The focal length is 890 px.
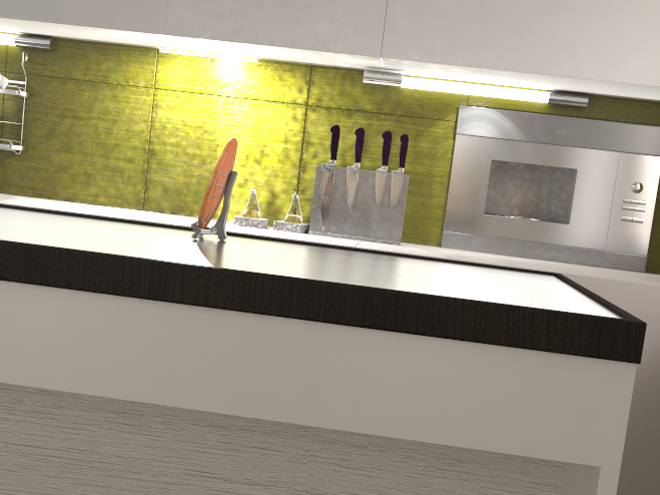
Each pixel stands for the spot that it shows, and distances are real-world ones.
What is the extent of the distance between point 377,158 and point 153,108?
77 cm

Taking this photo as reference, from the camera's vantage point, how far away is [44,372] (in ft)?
3.97

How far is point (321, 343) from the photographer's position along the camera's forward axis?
1.17 m

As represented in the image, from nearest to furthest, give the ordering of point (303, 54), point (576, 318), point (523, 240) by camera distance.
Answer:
point (576, 318) < point (303, 54) < point (523, 240)

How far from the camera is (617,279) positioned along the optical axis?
247cm

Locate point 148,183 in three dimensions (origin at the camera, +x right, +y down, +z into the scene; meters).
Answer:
(-0.62, -0.22, 3.03)

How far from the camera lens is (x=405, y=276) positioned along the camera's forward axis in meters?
1.41

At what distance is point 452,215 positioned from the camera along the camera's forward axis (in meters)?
2.93

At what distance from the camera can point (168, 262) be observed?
1.18m

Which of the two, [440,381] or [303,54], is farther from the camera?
[303,54]

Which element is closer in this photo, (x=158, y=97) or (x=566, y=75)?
(x=566, y=75)

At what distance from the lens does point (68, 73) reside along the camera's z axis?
9.94 feet

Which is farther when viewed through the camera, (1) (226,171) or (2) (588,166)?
(2) (588,166)

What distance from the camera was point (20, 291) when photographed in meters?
1.20

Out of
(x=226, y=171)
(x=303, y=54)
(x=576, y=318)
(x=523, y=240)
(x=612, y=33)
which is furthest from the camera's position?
(x=523, y=240)

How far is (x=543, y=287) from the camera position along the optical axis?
1.50 m

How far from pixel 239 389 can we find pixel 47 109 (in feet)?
7.04

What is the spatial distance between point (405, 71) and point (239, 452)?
174 cm

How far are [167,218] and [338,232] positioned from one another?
0.54 m

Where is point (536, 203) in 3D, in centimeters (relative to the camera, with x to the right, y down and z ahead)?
(67, -14, 291)

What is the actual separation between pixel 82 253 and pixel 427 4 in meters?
1.68

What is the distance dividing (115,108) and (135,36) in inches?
13.3

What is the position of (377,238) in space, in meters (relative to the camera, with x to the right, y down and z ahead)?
(0.15, -0.03, 2.82)
